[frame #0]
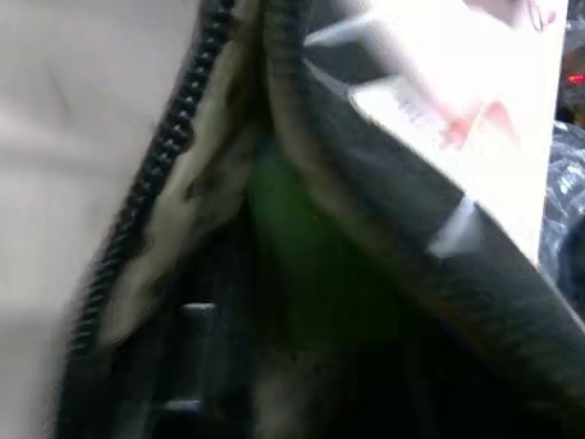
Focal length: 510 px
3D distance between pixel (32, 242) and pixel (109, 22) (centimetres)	8
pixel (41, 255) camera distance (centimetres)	16
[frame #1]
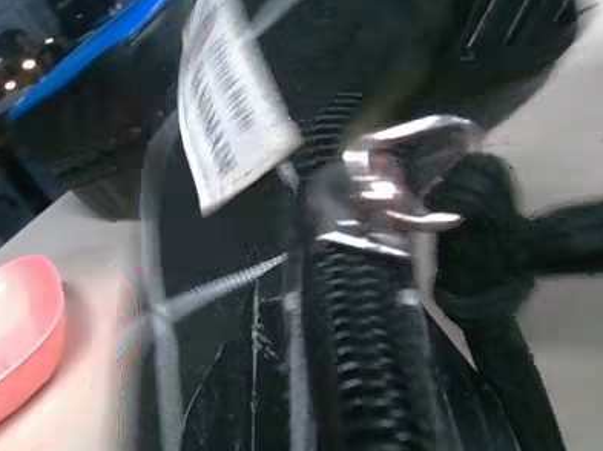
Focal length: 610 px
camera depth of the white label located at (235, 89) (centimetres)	11
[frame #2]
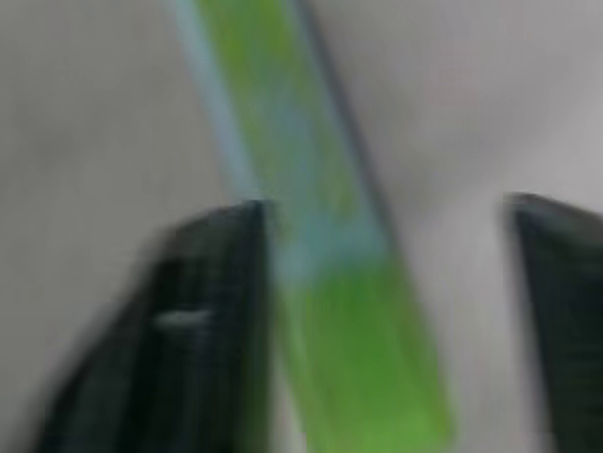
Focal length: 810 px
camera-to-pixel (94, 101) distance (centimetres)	15
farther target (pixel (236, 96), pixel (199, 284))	pixel (236, 96)
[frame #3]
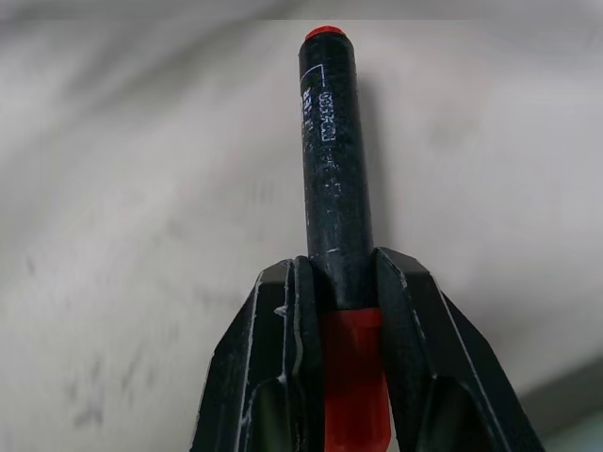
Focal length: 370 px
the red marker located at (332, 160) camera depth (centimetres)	10
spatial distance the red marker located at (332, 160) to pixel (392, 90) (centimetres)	6
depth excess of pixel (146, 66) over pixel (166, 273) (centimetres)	3
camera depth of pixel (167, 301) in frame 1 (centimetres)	12
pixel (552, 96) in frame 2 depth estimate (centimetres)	17
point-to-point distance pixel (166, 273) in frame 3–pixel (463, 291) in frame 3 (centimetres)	9
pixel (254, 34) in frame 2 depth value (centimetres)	16
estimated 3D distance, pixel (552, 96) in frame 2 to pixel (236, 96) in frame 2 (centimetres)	7
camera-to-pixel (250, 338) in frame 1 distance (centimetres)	7
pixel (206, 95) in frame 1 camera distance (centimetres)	12
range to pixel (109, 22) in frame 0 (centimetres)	17
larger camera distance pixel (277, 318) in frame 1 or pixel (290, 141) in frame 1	pixel (290, 141) in frame 1
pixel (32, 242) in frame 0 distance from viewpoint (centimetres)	16
